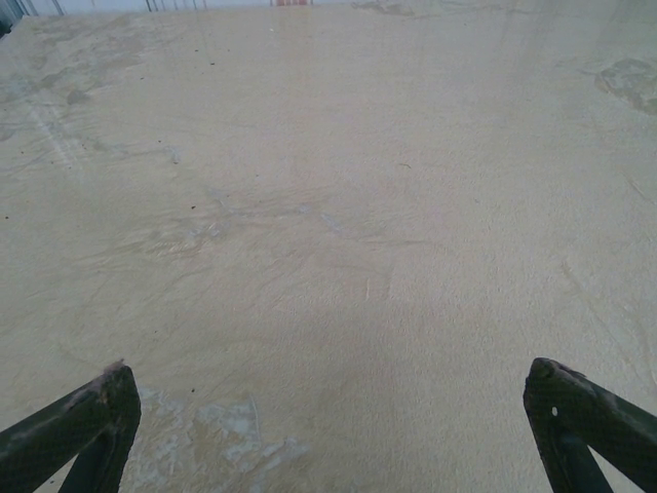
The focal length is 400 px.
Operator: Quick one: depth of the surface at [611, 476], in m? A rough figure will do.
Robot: The depth is 0.13 m.
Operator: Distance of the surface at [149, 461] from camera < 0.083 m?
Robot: no
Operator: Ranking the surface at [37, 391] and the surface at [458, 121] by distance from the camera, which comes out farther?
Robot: My answer is the surface at [458, 121].
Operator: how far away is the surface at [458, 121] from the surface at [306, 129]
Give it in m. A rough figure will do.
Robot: Looks like 0.10 m.
